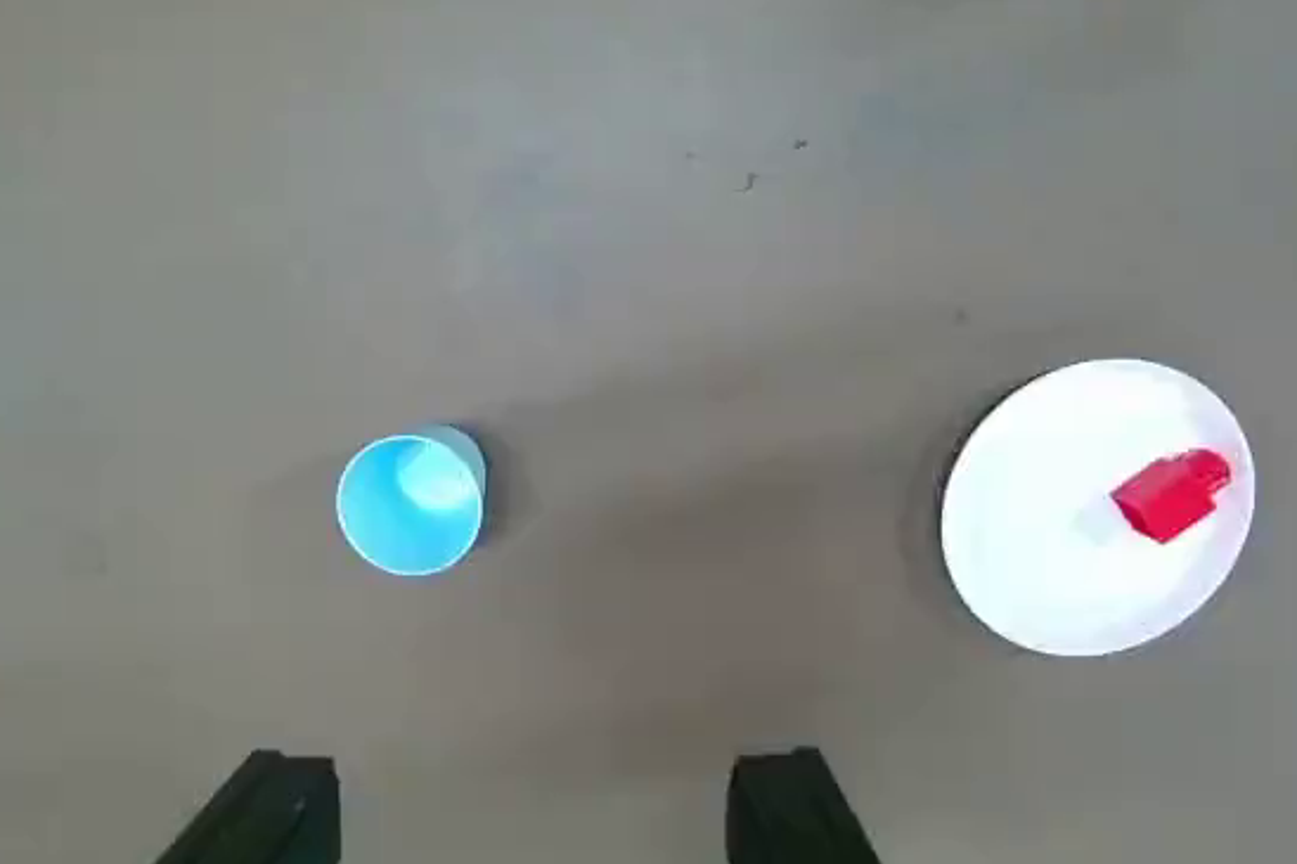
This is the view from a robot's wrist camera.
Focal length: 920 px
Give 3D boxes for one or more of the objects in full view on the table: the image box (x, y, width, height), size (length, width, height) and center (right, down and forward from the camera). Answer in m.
blue cup: [336, 426, 149, 152]; [0.085, 0.079, 0.057]; [-0.128, 0.037, 0.524] m

